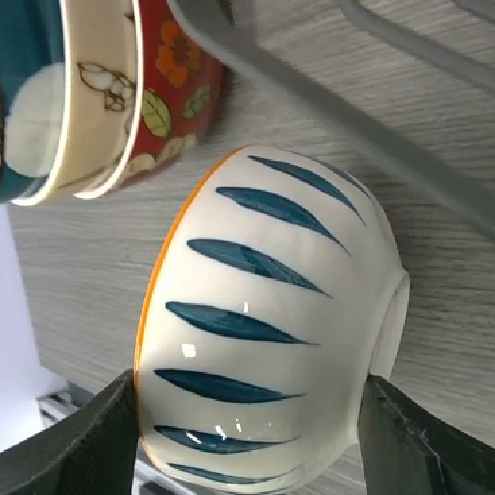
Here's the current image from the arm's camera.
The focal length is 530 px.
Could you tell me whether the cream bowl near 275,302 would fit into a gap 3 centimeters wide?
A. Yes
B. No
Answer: B
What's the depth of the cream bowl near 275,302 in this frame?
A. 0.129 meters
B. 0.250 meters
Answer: A
